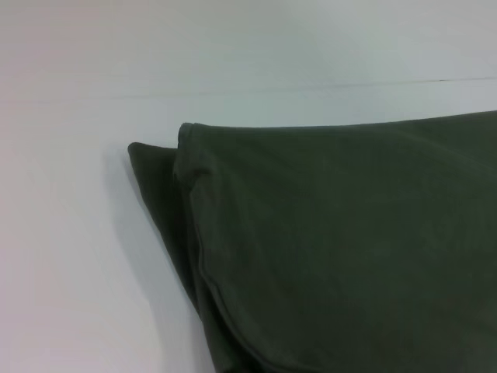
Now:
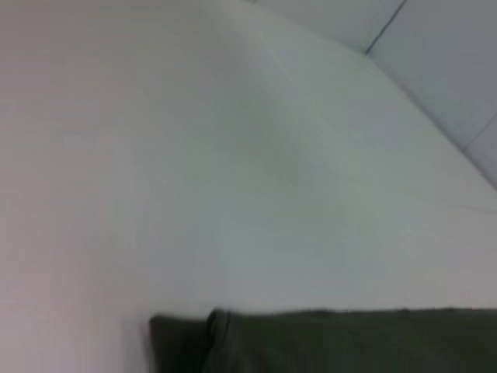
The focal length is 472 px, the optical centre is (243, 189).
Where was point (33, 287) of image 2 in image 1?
[81, 343]
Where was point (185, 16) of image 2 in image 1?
out of view
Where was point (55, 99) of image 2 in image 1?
[58, 94]
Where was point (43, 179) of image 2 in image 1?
[64, 199]
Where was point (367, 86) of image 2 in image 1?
out of view
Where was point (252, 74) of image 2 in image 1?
out of view
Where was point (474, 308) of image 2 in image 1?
out of view
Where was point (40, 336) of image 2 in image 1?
out of view
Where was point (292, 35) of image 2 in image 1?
out of view
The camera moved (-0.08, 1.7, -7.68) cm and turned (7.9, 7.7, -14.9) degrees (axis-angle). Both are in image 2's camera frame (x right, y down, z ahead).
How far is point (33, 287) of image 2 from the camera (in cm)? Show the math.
In image 1: (81, 343)
Lens distortion: small
Corrected for the turn = (81, 343) rotated by (-7.9, -7.7, 14.9) degrees = (-53, 369)
Parallax in x = -53 - 33 = -86 px
Pixels from centre = -53 - 243 = -296 px
Depth = (focal length * move right - pixels from centre * move ahead) / parallax = (472 * (-0.08) - (-296) * (-7.68)) / (-86) = (-37.76 - 2273.28) / (-86) = -2311.04 / (-86) = 26.9 cm
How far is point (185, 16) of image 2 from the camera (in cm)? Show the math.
In image 1: out of view, so can't triangulate
Estimated depth ≈ 73.8 cm
